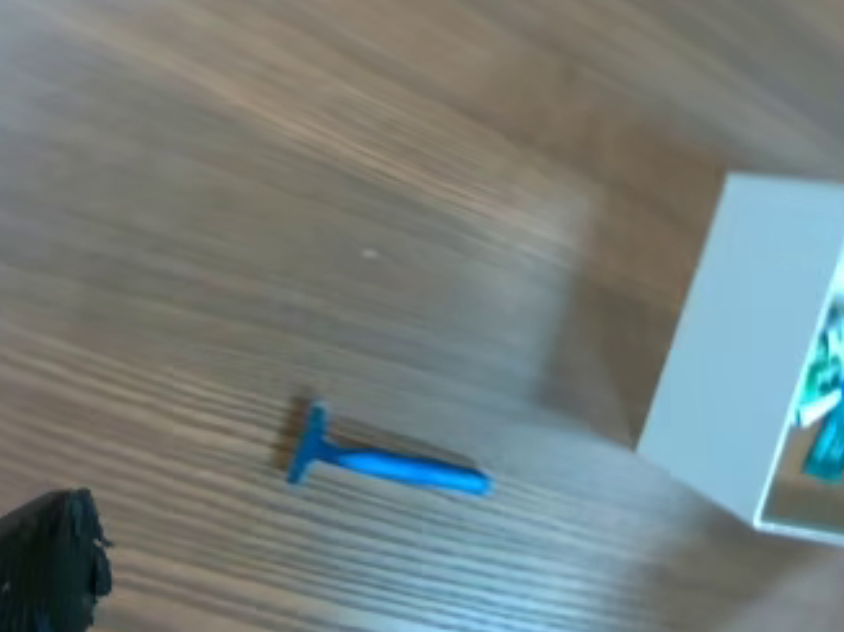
Ignoring sideways offset, the blue razor is ahead of the fingertips along the approach axis by 0.266 m.
Measured against the claw, the blue razor lies left.
